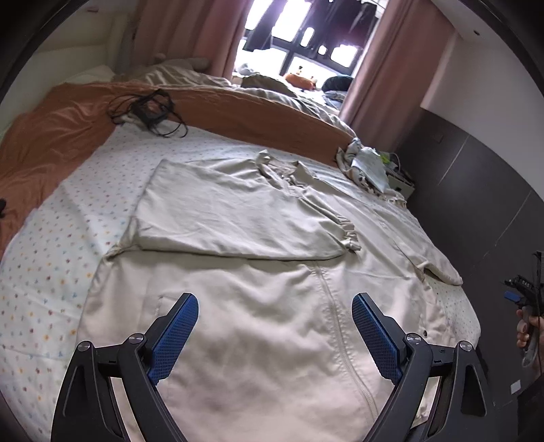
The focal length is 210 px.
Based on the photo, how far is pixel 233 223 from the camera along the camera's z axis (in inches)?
15.39

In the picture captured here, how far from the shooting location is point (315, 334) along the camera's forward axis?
10.69 inches

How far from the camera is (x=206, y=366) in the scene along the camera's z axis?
0.632ft

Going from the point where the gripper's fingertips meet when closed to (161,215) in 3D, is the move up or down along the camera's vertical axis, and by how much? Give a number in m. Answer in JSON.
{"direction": "up", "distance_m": 0.072}

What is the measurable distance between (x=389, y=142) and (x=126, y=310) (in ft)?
7.049

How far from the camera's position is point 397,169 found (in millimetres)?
1520

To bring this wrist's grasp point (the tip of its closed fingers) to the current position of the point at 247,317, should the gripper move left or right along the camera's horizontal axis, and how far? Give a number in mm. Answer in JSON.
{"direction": "left", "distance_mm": 35}

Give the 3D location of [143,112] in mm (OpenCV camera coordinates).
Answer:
(-432, -411, 502)

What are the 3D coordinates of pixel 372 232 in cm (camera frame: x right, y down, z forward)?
(28.6, -1.1, 55.9)

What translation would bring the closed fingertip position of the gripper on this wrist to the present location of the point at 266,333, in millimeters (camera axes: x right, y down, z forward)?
(-9, 90, 119)

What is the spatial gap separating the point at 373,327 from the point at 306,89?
2322 millimetres

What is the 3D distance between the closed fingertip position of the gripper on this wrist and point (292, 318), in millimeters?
174

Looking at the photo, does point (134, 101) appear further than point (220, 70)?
No

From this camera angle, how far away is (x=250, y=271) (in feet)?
1.050

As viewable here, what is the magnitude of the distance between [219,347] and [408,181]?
6.326 ft

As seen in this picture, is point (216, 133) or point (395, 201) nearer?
point (216, 133)

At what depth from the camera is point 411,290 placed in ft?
1.418

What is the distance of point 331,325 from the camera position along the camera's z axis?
291 mm

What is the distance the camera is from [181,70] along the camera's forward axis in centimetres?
79.1

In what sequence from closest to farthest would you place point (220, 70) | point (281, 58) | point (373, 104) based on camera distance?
point (220, 70) < point (373, 104) < point (281, 58)

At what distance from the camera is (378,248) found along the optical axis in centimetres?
50.6

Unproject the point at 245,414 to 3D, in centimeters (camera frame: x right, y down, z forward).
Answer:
(-3.2, 19.8, 16.8)

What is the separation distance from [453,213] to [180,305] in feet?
6.046

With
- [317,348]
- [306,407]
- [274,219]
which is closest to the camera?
[306,407]

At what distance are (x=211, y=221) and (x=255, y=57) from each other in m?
2.149

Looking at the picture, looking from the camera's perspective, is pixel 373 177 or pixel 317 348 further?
pixel 373 177

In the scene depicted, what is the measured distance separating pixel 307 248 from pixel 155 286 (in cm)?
27.9
